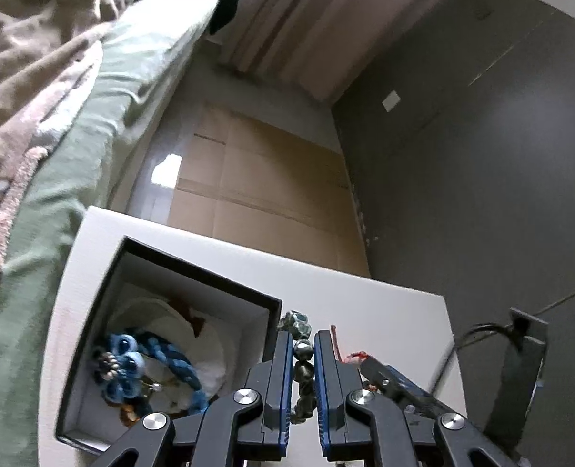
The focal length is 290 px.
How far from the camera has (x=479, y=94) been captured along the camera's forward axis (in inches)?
28.28

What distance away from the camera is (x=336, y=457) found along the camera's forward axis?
0.061 m

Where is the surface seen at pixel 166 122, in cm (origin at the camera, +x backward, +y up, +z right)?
(-91.4, 39.6, -42.2)

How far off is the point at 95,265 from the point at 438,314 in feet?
1.250

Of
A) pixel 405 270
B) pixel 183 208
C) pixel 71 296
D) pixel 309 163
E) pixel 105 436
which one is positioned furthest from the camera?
pixel 309 163

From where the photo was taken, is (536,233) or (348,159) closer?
(536,233)

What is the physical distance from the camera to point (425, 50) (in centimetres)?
97.8

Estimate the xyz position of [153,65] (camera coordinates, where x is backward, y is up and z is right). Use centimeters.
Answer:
(-36.9, 26.7, -21.0)

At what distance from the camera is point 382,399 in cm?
7.2

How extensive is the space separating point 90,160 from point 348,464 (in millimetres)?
361

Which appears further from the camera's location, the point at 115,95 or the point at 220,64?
the point at 220,64

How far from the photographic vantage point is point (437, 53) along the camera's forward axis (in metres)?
0.909

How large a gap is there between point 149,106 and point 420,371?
0.597 metres

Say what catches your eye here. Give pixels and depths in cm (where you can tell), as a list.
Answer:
- grey-green bead bracelet [302,373]
- open black box [204,276]: 16.3 cm
- grey wall [514,171]: 58.8 cm
- green sheet [133,60]: 33.7 cm
- beige blanket [4,75]
- blue braided bracelet [165,356]

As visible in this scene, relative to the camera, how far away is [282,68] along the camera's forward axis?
4.283 feet

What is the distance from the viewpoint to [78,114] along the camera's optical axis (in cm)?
24.0

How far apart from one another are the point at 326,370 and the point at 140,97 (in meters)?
0.426

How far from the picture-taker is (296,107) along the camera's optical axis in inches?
54.88
